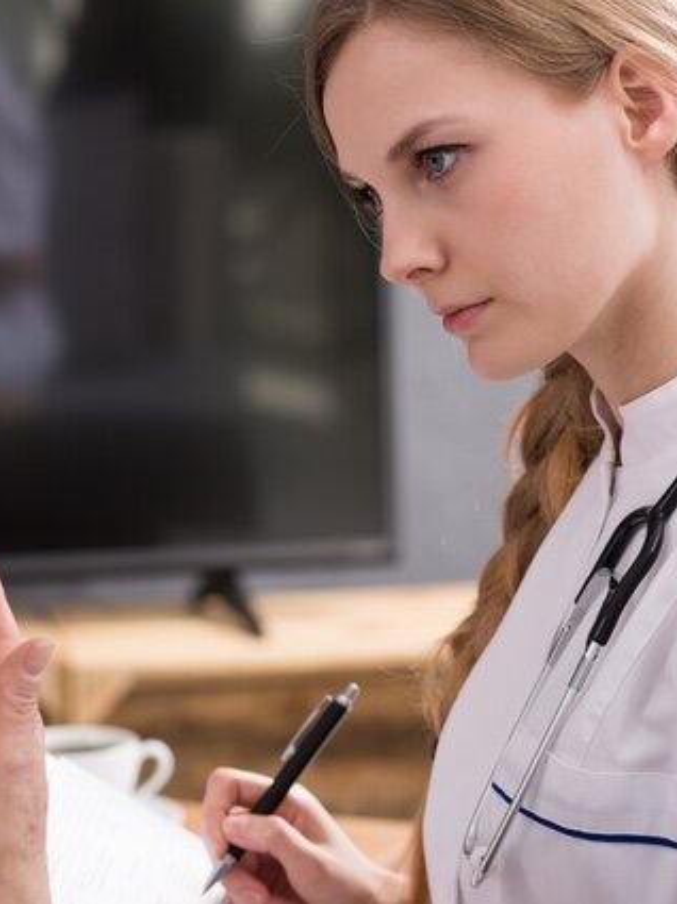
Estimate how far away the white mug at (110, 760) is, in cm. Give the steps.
Edge pixels: (45, 732), (173, 775)
Physical size ≈ 11.5 cm
Apparent size = √((173 - 45)² + (775 - 732)²) = 135 px
Focal length ≈ 1950 px
Depth = focal length · physical size / apparent size = 1950 · 11.5 / 135 = 166.1 cm
